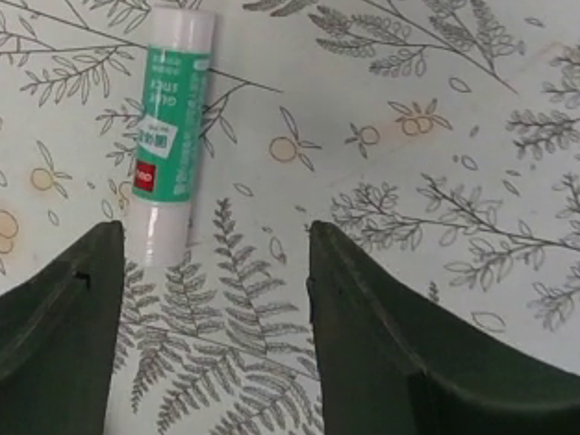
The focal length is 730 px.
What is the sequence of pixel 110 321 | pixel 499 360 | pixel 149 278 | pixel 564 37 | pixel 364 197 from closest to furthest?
pixel 499 360 → pixel 110 321 → pixel 564 37 → pixel 364 197 → pixel 149 278

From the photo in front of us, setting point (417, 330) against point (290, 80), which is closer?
point (417, 330)

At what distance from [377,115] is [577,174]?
60mm

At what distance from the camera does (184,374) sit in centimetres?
26.2

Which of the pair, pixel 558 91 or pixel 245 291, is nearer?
pixel 558 91

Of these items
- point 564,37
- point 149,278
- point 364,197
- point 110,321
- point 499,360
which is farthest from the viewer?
point 149,278

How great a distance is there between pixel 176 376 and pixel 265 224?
0.07m

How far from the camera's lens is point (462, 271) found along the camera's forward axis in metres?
0.23

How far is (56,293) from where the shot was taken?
10.2 cm

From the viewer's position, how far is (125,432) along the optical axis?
27.3 centimetres

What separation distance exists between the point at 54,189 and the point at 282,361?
99 mm

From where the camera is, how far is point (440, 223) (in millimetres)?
231

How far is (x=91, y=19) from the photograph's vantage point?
0.23 m

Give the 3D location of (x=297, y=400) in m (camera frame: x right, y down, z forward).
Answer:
(0.002, 0.062, 0.256)

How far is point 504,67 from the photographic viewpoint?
215 mm

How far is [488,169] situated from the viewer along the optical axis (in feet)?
0.74

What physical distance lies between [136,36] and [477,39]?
10.7 cm

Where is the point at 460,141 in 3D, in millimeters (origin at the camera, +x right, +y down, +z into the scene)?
(51, -23, 223)

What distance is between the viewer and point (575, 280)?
228 millimetres

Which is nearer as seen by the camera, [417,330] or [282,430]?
[417,330]

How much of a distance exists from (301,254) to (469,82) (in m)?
0.08

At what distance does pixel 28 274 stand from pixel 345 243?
0.17 meters

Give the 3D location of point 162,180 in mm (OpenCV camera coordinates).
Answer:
(-40, -12, 224)
